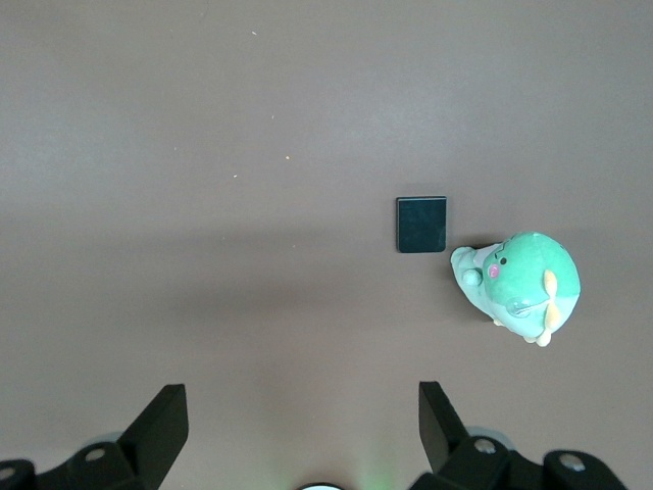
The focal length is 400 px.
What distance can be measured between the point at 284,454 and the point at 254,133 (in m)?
0.542

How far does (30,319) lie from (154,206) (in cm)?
29.6

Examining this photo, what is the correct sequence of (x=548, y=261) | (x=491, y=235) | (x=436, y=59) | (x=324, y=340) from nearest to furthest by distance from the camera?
(x=548, y=261)
(x=436, y=59)
(x=491, y=235)
(x=324, y=340)

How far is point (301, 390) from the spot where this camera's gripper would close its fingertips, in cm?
53.0

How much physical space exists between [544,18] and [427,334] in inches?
19.06

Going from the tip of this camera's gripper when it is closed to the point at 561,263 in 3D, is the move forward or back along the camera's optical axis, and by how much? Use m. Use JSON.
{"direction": "forward", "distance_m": 0.270}

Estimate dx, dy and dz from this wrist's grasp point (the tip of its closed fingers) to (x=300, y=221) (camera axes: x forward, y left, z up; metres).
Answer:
(0.442, 0.033, 0.099)

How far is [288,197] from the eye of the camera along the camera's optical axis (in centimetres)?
59.9

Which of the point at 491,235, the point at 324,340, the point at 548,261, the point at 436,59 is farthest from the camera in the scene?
the point at 324,340

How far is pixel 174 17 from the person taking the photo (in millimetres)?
556

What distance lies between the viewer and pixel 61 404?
680 mm

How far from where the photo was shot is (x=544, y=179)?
58.0 cm

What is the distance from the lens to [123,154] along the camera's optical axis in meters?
0.595

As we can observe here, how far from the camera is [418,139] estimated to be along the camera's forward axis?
0.576 m

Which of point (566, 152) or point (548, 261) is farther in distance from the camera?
point (566, 152)

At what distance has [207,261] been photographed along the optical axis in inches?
24.52

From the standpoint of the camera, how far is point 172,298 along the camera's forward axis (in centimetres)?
63.6

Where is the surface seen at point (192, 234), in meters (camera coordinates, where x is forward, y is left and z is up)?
(0.615, 0.213, 0.019)

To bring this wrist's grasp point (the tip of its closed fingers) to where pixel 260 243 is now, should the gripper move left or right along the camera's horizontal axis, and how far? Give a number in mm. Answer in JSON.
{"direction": "left", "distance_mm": 95}

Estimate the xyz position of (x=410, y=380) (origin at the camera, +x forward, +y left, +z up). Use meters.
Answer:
(0.649, -0.134, -0.220)

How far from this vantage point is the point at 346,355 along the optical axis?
0.645 m

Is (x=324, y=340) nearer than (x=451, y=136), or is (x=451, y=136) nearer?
(x=451, y=136)

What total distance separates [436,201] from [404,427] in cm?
38.3

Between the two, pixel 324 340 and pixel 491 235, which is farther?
pixel 324 340

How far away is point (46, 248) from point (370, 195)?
524mm

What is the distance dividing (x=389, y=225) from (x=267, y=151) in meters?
0.213

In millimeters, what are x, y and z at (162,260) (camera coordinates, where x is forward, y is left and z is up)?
(625, 264, -23)
